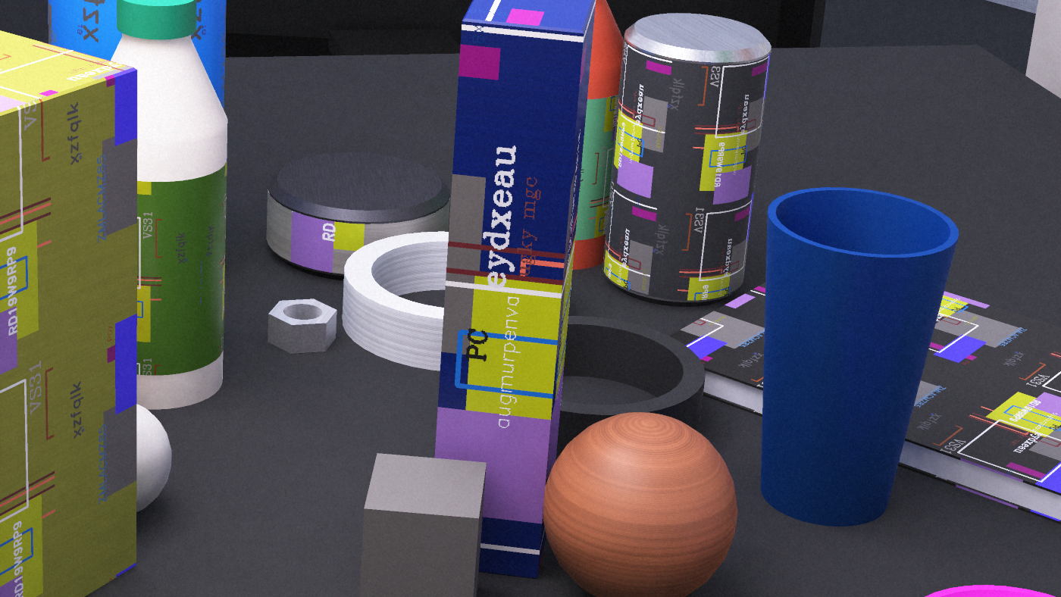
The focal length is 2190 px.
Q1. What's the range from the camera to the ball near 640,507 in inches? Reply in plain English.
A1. Seen from the camera, the ball near 640,507 lies at a depth of 28.4 inches.

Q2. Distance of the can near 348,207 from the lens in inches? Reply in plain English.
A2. The can near 348,207 lies at roughly 39.0 inches from the camera.

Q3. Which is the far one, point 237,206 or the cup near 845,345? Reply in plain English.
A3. Ranking point 237,206 and the cup near 845,345 by depth, the farther comes out as point 237,206.

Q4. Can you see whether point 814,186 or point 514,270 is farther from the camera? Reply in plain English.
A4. Between point 814,186 and point 514,270, the greater distance from the camera belongs to point 814,186.

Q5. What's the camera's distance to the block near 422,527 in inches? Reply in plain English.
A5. The camera is separated from the block near 422,527 by 28.0 inches.

